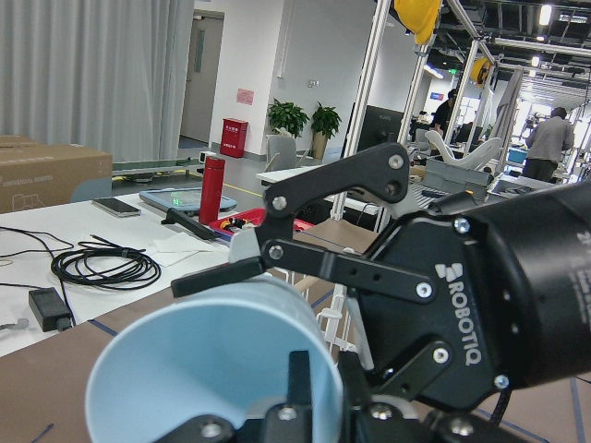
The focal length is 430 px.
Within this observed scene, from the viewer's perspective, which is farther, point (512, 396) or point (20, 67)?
point (20, 67)

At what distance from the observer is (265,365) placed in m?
0.21

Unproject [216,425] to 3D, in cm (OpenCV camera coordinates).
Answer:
(-2.0, 4.9, 10.5)

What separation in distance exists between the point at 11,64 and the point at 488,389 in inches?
153.54

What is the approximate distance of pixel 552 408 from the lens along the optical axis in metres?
0.69

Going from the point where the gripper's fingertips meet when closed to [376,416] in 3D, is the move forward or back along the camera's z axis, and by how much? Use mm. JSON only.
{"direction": "back", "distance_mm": 49}

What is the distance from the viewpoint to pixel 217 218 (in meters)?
1.42

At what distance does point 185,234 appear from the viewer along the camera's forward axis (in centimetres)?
128.2

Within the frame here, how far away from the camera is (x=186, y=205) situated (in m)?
1.45

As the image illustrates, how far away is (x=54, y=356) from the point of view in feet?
1.92

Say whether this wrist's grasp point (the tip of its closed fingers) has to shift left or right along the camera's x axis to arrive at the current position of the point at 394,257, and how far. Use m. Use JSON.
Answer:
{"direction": "right", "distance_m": 0.026}

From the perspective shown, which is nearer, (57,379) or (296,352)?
(296,352)

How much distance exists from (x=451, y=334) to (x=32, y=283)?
94.5cm

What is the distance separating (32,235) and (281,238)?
1145 mm

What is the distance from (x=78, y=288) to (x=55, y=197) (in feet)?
7.49

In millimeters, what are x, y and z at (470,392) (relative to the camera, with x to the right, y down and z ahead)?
(68, 67, 168)

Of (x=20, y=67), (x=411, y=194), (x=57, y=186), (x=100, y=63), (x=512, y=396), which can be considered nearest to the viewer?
(x=411, y=194)

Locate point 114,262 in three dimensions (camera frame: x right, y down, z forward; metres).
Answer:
(-0.440, 0.094, 1.026)

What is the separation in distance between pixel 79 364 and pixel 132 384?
19.50 inches

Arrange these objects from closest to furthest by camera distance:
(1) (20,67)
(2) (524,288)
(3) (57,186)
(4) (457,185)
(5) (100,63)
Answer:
1. (2) (524,288)
2. (4) (457,185)
3. (3) (57,186)
4. (1) (20,67)
5. (5) (100,63)

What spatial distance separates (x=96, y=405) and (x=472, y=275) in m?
0.15

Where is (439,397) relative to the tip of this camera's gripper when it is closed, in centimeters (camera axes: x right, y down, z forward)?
(4.3, 1.1, 0.8)

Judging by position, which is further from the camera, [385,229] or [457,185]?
[457,185]

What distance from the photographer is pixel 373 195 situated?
171mm

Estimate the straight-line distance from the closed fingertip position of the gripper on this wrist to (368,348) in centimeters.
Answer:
2.0

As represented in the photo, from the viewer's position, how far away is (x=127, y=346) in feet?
0.53

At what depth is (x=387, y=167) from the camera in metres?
0.17
